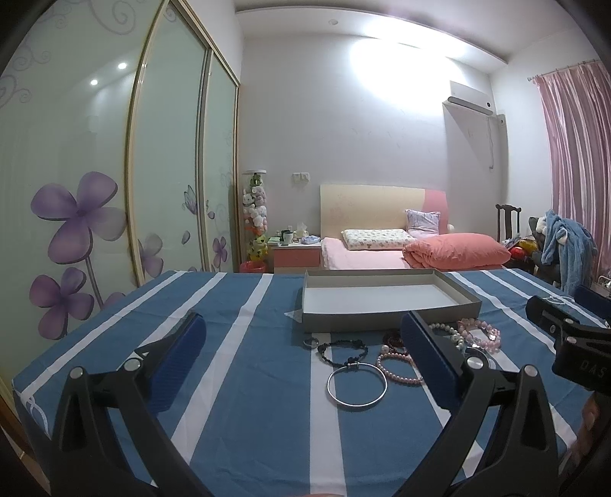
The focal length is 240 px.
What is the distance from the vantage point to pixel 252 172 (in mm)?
2249

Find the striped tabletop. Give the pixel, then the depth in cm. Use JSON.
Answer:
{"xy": [244, 382], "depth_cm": 23.6}

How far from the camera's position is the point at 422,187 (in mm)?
2359

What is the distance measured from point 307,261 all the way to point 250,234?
66.2 cm

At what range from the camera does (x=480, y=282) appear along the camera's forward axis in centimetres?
49.7

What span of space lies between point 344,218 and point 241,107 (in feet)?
5.50

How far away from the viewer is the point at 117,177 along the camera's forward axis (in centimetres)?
68.3

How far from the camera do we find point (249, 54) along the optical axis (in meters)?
2.03

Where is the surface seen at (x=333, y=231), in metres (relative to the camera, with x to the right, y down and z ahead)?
(0.297, -0.184, 2.406)

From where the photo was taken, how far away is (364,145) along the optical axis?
228.6 centimetres

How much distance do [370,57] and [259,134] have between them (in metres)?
1.67

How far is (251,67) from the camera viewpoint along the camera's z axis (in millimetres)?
2076

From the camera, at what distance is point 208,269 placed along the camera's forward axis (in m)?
1.68

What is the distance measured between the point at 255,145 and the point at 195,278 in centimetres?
210.5

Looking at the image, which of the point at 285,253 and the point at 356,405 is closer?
the point at 356,405

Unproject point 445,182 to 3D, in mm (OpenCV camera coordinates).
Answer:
(1651, -787, 2338)

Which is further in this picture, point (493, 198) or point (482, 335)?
point (493, 198)

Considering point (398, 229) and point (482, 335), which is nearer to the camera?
point (482, 335)
